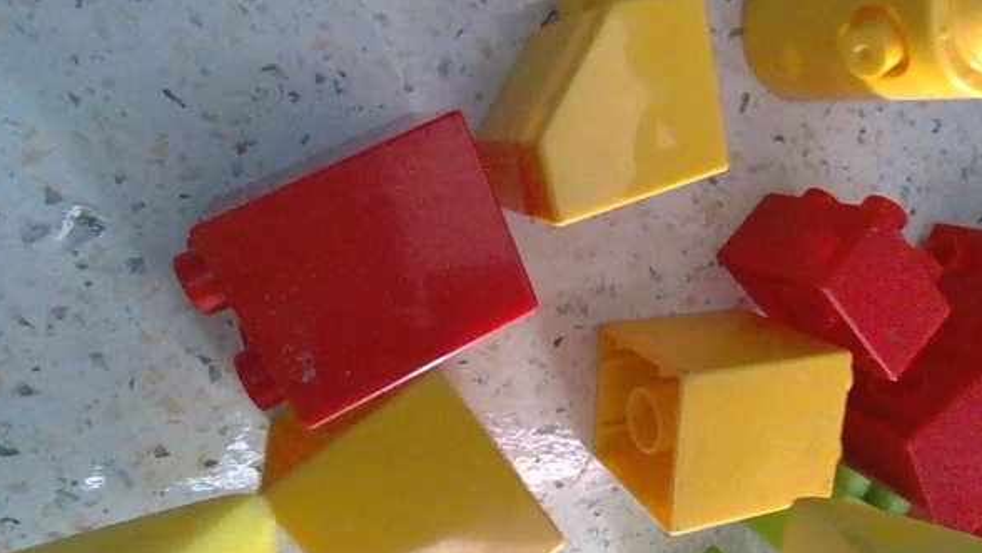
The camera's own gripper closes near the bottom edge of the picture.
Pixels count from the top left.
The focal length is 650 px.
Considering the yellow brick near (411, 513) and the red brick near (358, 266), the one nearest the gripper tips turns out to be the yellow brick.
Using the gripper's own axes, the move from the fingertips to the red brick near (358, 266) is 2.3 cm to the left, 3.6 cm up and 1.2 cm forward.
